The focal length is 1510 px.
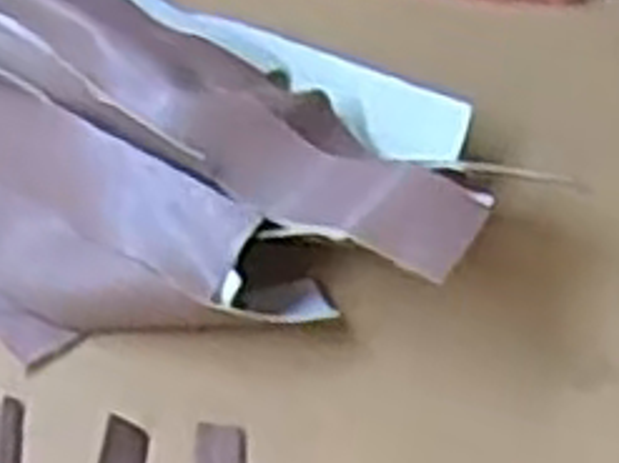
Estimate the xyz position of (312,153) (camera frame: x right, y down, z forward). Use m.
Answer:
(0.001, -0.020, 0.377)

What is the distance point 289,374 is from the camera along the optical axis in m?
0.366

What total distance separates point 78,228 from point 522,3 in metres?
0.154

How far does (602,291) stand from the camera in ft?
1.265

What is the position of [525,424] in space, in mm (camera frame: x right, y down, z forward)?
(51, 45, 359)

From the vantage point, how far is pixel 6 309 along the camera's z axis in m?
0.375

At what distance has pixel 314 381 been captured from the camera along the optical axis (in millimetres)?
365

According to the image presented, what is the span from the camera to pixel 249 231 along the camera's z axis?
36.5 cm

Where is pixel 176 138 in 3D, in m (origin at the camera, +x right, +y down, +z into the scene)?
(-0.033, -0.023, 0.381)

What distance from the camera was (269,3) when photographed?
445 millimetres

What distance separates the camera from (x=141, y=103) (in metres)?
0.390

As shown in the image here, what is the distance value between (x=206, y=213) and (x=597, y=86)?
12.8 centimetres

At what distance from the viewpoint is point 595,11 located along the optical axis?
0.446 metres

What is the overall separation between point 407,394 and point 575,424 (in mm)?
40

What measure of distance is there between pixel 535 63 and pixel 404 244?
0.104 m

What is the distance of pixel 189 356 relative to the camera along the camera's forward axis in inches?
14.40
